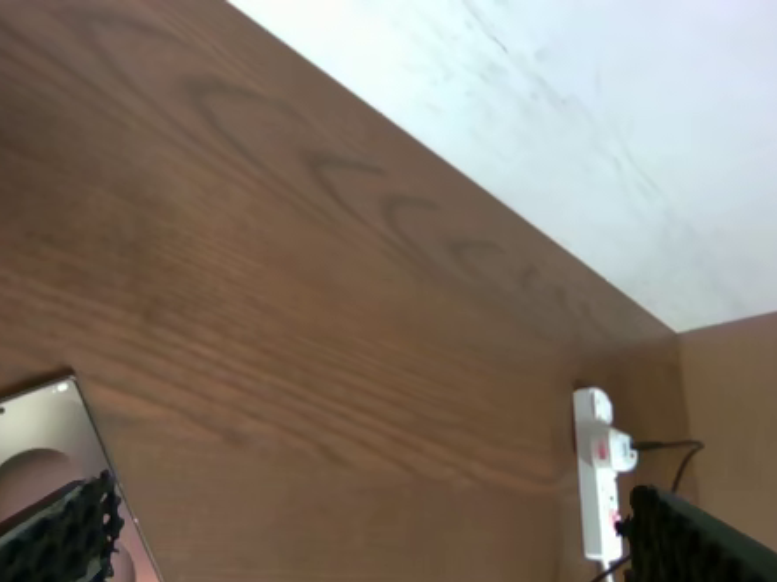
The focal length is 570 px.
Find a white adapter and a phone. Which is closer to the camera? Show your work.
White adapter: at (604, 453), depth ≈ 69.3 cm
Phone: at (0, 454), depth ≈ 28.9 cm
Compare the depths: 28.9 < 69.3
Closer: phone
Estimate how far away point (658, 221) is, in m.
0.766
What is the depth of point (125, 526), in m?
0.323
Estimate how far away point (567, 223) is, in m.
0.779
